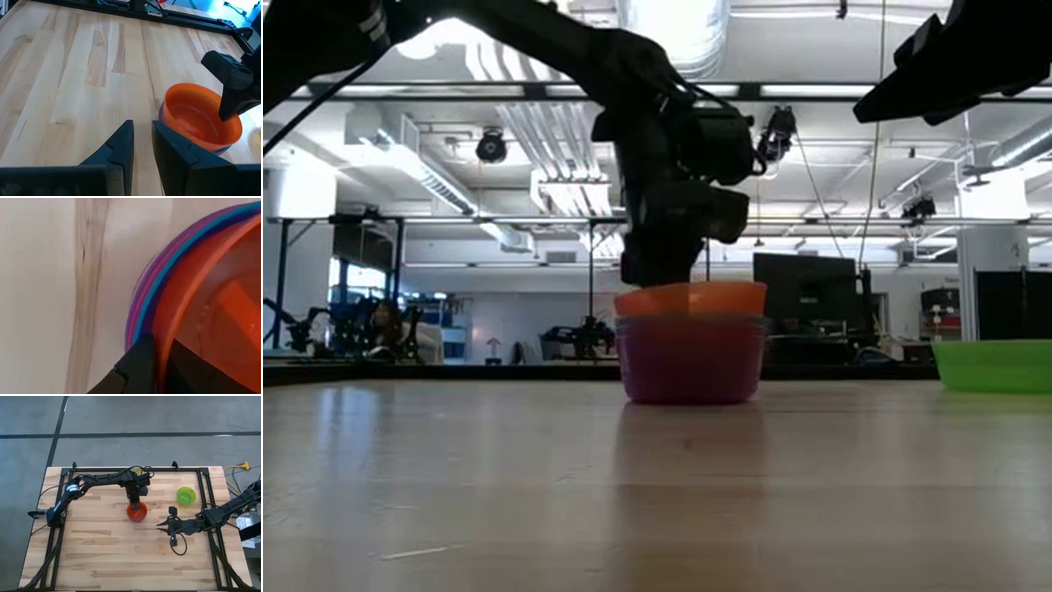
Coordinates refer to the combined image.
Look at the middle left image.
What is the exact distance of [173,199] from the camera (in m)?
0.163

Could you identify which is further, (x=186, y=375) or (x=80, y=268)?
(x=80, y=268)

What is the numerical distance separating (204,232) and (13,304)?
11.4cm

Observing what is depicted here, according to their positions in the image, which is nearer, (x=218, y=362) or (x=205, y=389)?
(x=205, y=389)

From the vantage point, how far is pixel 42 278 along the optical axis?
159 millimetres

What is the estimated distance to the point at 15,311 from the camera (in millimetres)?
160

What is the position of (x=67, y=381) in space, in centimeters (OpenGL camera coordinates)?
(-3.9, -5.2, -17.0)

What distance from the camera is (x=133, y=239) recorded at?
16.3cm

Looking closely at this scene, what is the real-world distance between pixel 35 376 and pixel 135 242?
0.324 ft

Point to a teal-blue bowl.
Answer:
[198, 226]

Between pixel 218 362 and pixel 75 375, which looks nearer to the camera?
pixel 218 362

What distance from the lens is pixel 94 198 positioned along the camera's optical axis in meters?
0.156

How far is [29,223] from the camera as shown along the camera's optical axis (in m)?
0.154

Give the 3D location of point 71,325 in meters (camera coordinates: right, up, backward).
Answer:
(-0.035, -0.017, -0.166)

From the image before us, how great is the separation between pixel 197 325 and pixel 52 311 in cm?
8.3

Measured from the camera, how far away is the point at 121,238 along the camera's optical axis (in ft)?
0.532

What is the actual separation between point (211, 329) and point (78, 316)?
0.076m

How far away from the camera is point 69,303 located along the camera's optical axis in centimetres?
16.4
